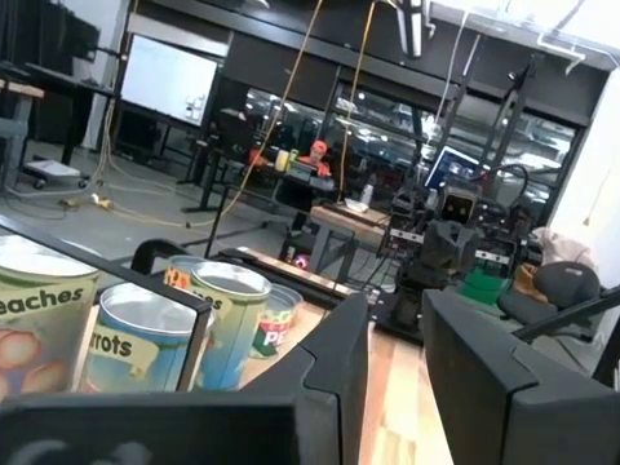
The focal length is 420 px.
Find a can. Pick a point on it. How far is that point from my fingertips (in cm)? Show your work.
Where the fingertips would meet: pixel (394, 309), depth: about 11.0 cm
Can: pixel (34, 288), depth: about 23.5 cm
Ahead = object depth - fingertip depth = 23.5 - 11.0 = 12.5 cm
Right of the fingertips: about -19.2 cm
Down from the fingertips: about 1.1 cm
Distance = sqrt(ahead^2 + right^2 + down^2) = sqrt(12.5^2 + (-19.2)^2 + 1.1^2) = 22.9 cm
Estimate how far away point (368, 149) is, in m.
4.553
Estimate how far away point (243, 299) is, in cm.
32.3
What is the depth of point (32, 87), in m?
3.041
